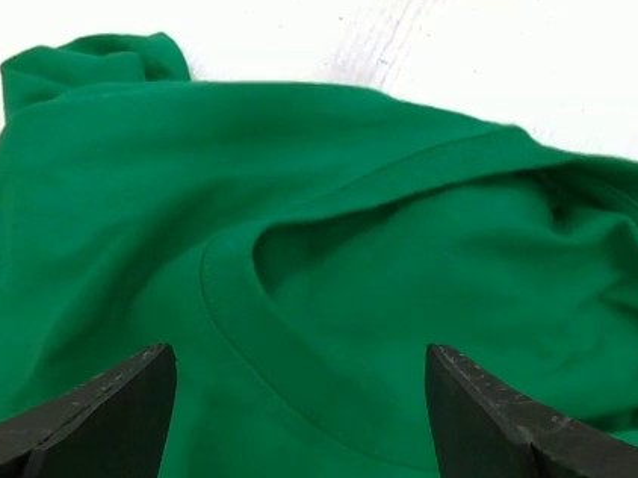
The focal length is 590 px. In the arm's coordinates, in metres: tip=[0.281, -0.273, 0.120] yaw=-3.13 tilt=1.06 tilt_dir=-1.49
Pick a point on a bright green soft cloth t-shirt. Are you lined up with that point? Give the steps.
Bright green soft cloth t-shirt: pixel (292, 232)
Going straight down, the gripper lands at: (308, 362)
Offset right in the image ≈ -0.007 m
Offset up in the image ≈ 0.041 m
Image right, in the arm's axes = (cos(yaw), sin(yaw)) = (cos(-3.13), sin(-3.13)) = (-1.000, -0.012)
Image up, in the arm's axes = (-sin(yaw), cos(yaw)) = (0.012, -1.000)
Move = offset right × image right + offset up × image up = -0.007 × (-1.000, -0.012) + 0.041 × (0.012, -1.000) = (0.007, -0.041) m
Goal = tip + move = (0.281, -0.273) + (0.007, -0.041) = (0.288, -0.314) m
Length of the move = √(0.007² + (-0.041)²) = 0.042 m
Lined up (within 0.02 m)? 0.042 ≥ 0.02, so no
